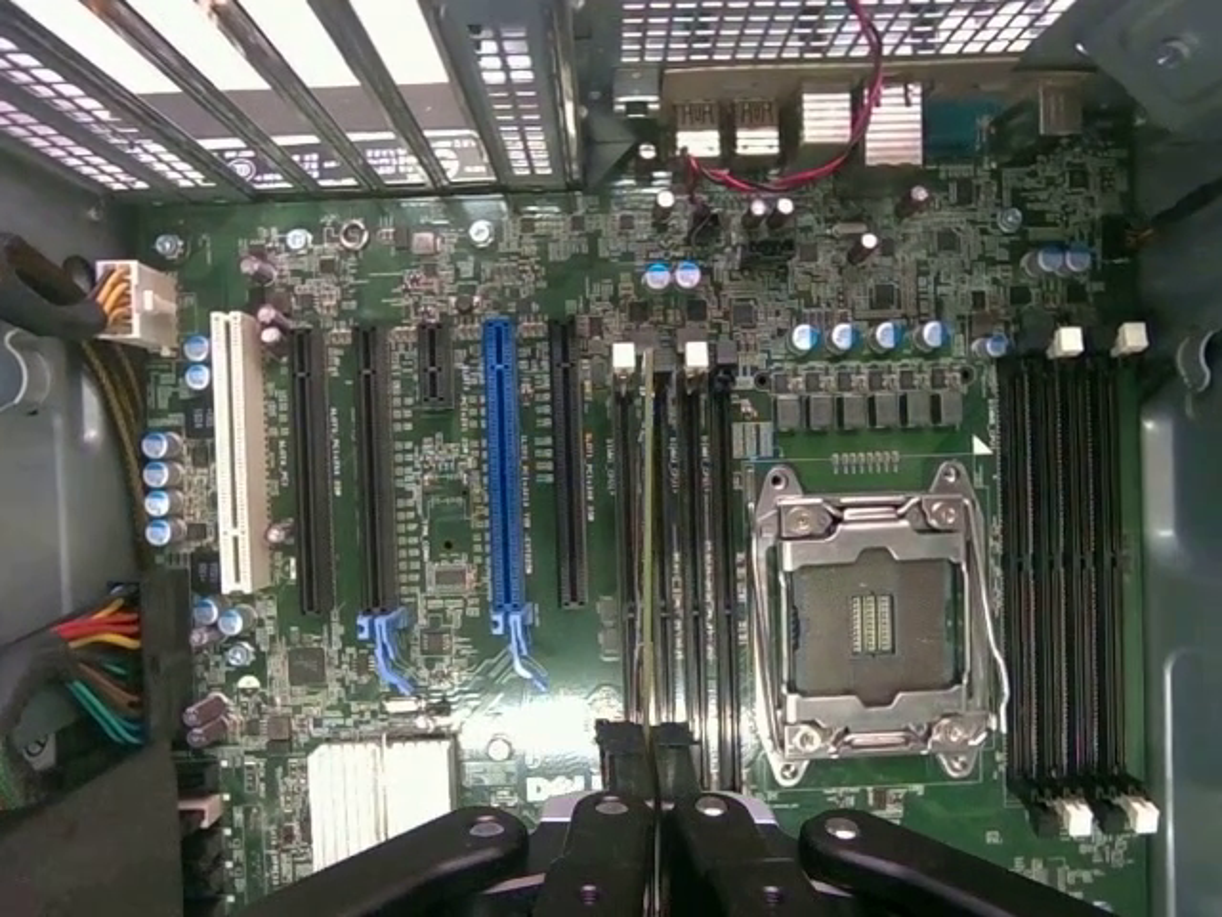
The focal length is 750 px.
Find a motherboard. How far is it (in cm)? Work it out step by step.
Pixel: (524, 469)
Edge pixels: (158, 556), (1139, 518)
Span in pixels = sqrt((1139 - 158)^2 + (556 - 518)^2) = 982 px
True span ≈ 32.0 cm
Depth = focal length * true span / span in pixels = 750 * 32.0 / 982 = 24.4 cm
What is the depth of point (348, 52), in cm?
15.8
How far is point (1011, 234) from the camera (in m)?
0.244
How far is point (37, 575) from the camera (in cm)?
20.3
